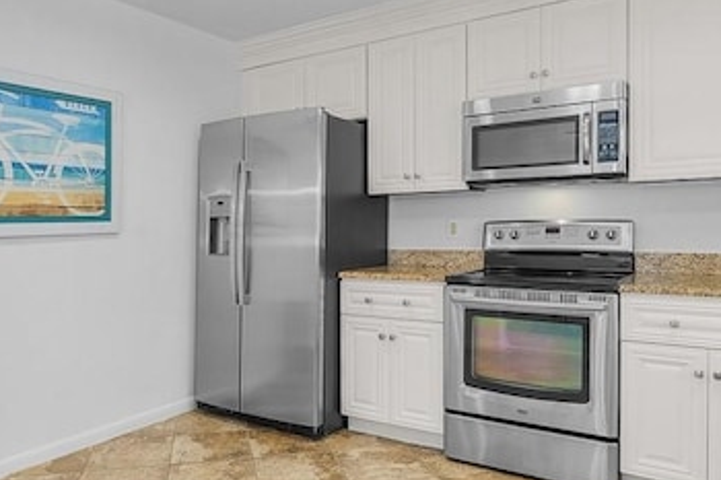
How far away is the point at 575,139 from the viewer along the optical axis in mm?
3218

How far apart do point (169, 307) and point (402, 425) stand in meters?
1.56

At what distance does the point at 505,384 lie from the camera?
3.21m

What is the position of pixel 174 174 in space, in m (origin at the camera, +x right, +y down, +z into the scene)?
(-1.18, -0.42, 3.92)

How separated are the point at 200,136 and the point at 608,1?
2.44 m

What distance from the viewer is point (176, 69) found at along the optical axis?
3.92m

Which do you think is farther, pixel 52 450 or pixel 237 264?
pixel 237 264

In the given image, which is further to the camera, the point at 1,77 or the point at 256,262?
the point at 256,262

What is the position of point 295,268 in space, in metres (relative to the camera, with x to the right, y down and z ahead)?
(-0.38, 0.16, 3.67)

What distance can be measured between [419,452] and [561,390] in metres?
0.86

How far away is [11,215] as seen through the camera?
9.76 feet

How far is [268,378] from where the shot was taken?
12.3 feet

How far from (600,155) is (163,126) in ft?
8.12

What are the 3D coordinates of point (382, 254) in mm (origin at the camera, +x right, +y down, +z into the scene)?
(127, 89, 4188)

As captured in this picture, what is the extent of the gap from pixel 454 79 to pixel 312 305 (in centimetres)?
151

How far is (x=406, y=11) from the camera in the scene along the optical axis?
372cm

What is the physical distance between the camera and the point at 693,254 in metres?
3.33

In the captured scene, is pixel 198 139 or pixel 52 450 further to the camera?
pixel 198 139

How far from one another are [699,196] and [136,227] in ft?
9.87

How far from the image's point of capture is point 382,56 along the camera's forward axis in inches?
152

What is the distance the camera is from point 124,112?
140 inches
